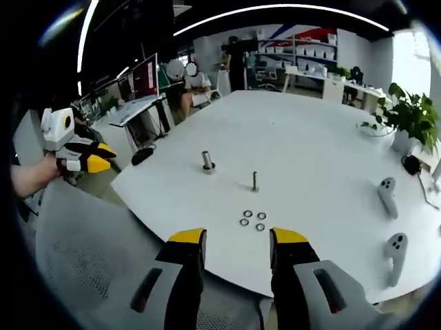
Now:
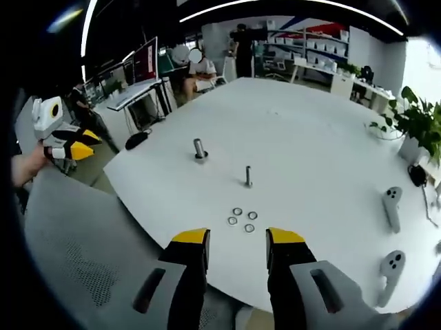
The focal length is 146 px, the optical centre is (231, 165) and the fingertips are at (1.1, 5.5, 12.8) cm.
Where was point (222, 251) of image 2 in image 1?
[235, 250]
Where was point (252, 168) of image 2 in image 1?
[258, 173]
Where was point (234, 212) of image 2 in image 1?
[245, 215]
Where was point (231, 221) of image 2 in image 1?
[243, 222]
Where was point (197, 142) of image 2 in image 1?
[205, 154]
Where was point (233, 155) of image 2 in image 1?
[239, 163]
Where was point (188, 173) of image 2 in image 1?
[198, 183]
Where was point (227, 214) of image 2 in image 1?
[239, 217]
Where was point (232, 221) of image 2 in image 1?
[243, 222]
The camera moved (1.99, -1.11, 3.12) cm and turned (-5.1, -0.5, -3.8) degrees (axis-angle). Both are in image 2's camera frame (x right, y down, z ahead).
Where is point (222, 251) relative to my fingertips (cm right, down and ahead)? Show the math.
Same point in image 1: (235, 250)
Lens distortion: large, but it mostly cancels out here
Without the rotation = (235, 250) rotated by (5.1, 0.5, 3.8) degrees = (231, 234)
Disparity in y = 234 − 251 = -17 px
Pixels from centre = 234 − 165 = 69 px
Depth = (focal length × move down − pixels from centre × move ahead) ÷ disparity = (146 × (-1.11) − 69 × 3.12) ÷ (-17) = (-162.06 − 215.28) ÷ (-17) = -377.34 ÷ (-17) = 22.2 cm
Right of the camera ≈ -1.6 cm
Down from the camera ≈ 15.1 cm
Offset = (right, down, depth) − fingertips = (-1.6, 15.1, 22.2) − (1.1, 5.5, 12.8) = (-2.7, 9.6, 9.4) cm
Between the fingers? no
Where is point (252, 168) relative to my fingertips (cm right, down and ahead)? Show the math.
Same point in image 1: (258, 173)
Lens distortion: small
Without the rotation = (258, 173) rotated by (5.1, 0.5, 3.8) degrees = (259, 162)
Disparity in x = 259 − 252 = 7 px, too small to triangulate
Estimated depth ≈ 33.9 cm
Right of the camera = (x − centre x) × depth ÷ focal length = (252 − 231) × 33.9 ÷ 146 = 4.9 cm
Down from the camera = (y − centre y) × depth ÷ focal length = (168 − 165) × 33.9 ÷ 146 = 0.7 cm
Offset = (right, down, depth) − fingertips = (4.9, 0.7, 33.9) − (1.1, 5.5, 12.8) = (3.8, -4.8, 21.1) cm
Between the fingers? no
